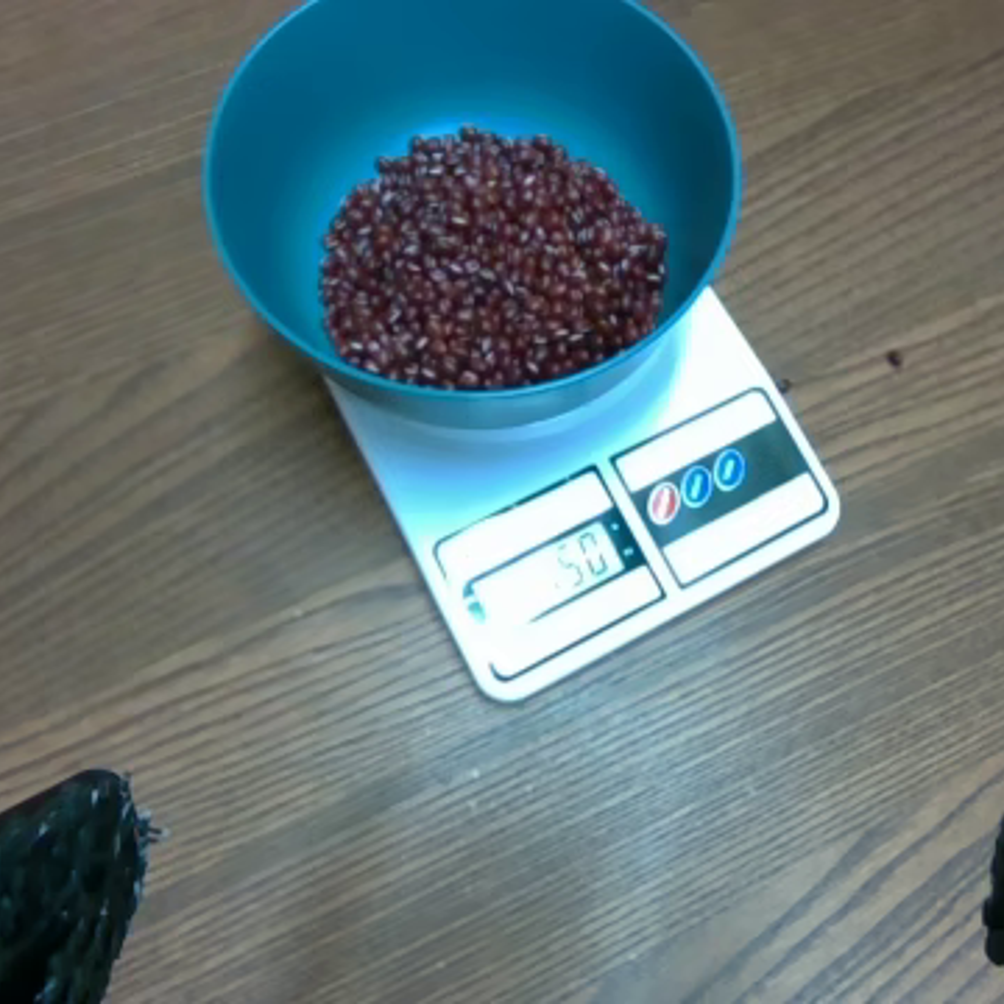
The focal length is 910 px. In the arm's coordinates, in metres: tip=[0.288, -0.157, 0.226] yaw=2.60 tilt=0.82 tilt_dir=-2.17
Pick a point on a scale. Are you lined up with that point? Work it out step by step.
Scale: pixel (589, 517)
Spot straight below the gripper: (536, 843)
Error right in the image ~ 0.016 m
Error up in the image ~ 0.111 m
Image right, in the arm's axes = (cos(yaw), sin(yaw)) = (cos(2.60), sin(2.60)) = (-0.857, 0.516)
Image up, in the arm's axes = (-sin(yaw), cos(yaw)) = (-0.516, -0.857)
Move = error right * image right + error up * image up = 0.016 * (-0.857, 0.516) + 0.111 * (-0.516, -0.857) = (-0.071, -0.087) m
Goal = tip + move = (0.288, -0.157) + (-0.071, -0.087) = (0.217, -0.244) m
Length of the move = sqrt((-0.071)**2 + (-0.087)**2) = 0.112 m
Lined up (within 0.02 m)? 0.112 >= 0.02, so no
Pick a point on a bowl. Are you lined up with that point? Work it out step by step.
Bowl: pixel (366, 73)
Spot straight below the gripper: (536, 843)
Error right in the image ~ -0.070 m
Error up in the image ~ 0.258 m
Image right, in the arm's axes = (cos(yaw), sin(yaw)) = (cos(2.60), sin(2.60)) = (-0.857, 0.516)
Image up, in the arm's axes = (-sin(yaw), cos(yaw)) = (-0.516, -0.857)
Move = error right * image right + error up * image up = -0.070 * (-0.857, 0.516) + 0.258 * (-0.516, -0.857) = (-0.073, -0.257) m
Goal = tip + move = (0.288, -0.157) + (-0.073, -0.257) = (0.215, -0.414) m
Length of the move = sqrt((-0.073)**2 + (-0.257)**2) = 0.267 m
Lined up (within 0.02 m)? 0.267 >= 0.02, so no
